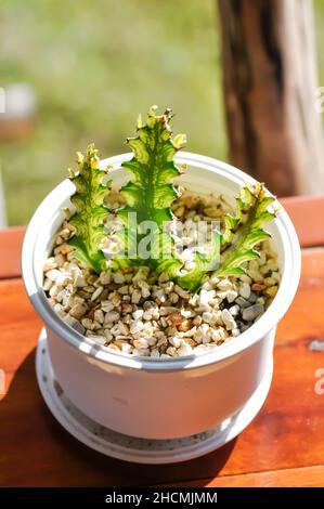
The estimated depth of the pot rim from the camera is 0.597 m.
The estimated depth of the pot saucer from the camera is 0.670 m.
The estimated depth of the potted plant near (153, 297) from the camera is 0.646 m.
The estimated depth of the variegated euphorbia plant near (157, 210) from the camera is 0.614 m.
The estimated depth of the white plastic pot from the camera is 0.607 m.
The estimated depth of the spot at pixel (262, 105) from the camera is 0.874 m.
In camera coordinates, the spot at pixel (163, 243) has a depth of 0.624 m.
